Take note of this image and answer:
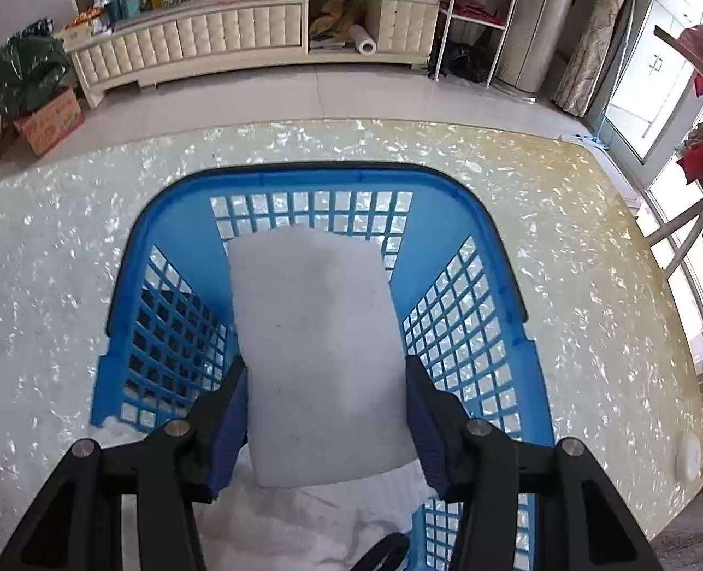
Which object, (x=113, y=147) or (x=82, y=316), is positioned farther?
(x=113, y=147)

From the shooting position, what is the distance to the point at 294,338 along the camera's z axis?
11.0cm

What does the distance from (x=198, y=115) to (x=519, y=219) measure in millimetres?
1218

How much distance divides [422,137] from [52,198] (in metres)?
0.495

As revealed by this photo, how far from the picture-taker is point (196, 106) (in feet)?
3.618

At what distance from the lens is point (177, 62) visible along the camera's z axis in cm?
109.7

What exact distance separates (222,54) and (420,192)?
147.4 centimetres

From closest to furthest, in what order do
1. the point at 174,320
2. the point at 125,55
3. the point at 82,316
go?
the point at 174,320 < the point at 82,316 < the point at 125,55

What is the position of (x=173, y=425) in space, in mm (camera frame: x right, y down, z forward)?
(-45, 36, 71)

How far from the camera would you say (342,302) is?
0.118 meters

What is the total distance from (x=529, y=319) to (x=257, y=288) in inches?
9.72

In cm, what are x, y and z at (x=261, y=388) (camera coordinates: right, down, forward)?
(-2.9, 3.4, 10.3)

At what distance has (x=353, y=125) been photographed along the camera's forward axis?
386mm

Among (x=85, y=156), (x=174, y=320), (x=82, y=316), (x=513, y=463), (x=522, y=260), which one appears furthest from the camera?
(x=85, y=156)

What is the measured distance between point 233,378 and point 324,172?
0.336ft

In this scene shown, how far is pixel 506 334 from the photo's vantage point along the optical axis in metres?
0.136

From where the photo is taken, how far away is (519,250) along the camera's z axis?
1.000 feet

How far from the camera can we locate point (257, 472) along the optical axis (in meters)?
0.093

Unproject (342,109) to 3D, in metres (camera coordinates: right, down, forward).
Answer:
(-0.026, -0.659, 1.134)

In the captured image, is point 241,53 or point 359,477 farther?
point 241,53

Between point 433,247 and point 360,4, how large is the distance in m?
1.701

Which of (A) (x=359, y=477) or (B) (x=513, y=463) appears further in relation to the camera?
(A) (x=359, y=477)

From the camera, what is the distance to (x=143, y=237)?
0.124 metres
